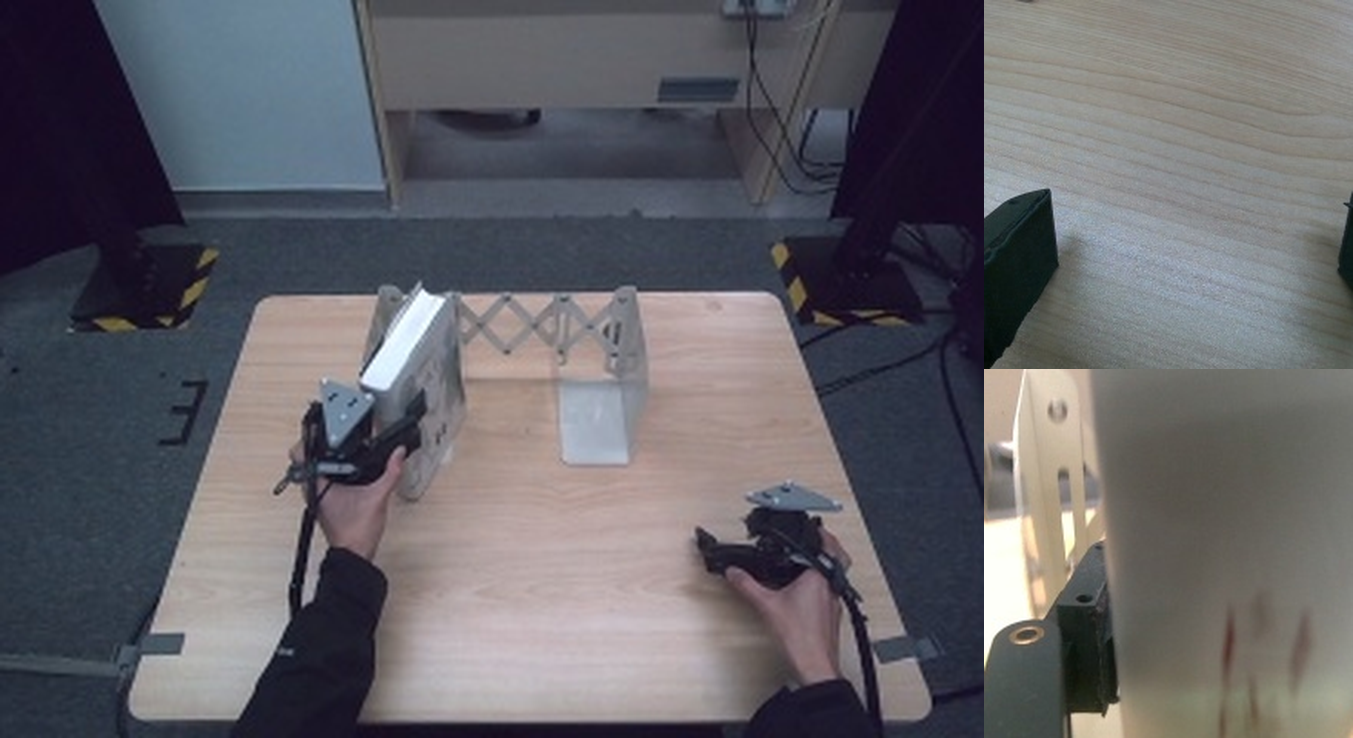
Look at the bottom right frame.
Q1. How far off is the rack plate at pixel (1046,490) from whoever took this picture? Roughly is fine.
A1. Depth: 0.22 m.

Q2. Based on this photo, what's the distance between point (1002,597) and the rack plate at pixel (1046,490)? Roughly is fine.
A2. Around 0.12 m.

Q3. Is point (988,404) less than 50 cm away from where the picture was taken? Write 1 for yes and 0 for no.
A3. 0

